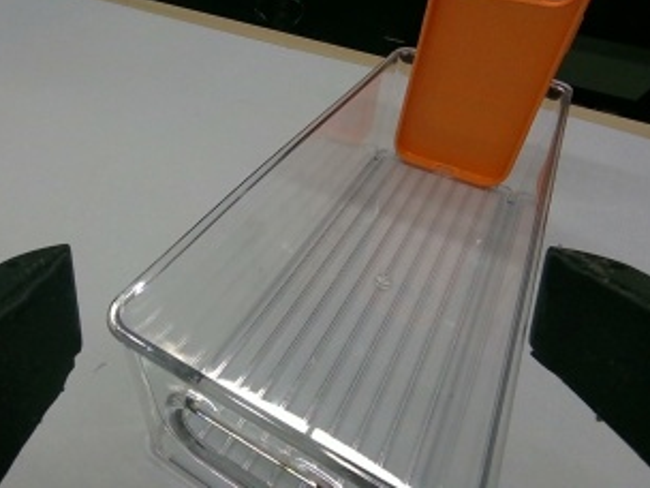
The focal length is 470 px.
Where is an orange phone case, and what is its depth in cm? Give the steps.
Position in the image: (497, 33)
Edge pixels: (420, 40), (548, 83)
Size in pixels = sqrt((548 - 420)**2 + (83 - 40)**2) = 135 px
True size ~ 7.3 cm
Distance = focal length * true size / size in pixels = 470 * 7.3 / 135 = 25.4 cm
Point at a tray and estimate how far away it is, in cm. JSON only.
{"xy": [321, 322], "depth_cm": 21.3}
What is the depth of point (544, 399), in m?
0.189
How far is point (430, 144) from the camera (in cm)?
30.5
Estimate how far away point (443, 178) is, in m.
0.306
